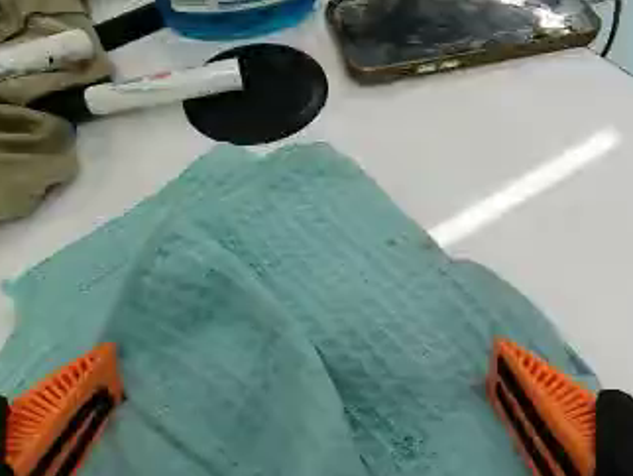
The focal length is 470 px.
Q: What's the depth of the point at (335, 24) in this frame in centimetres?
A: Around 30.6 cm
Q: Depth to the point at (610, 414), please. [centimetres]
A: Around 12.4 cm
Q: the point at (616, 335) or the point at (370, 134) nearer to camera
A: The point at (616, 335)
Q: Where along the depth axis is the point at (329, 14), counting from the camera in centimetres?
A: Around 31.2 cm
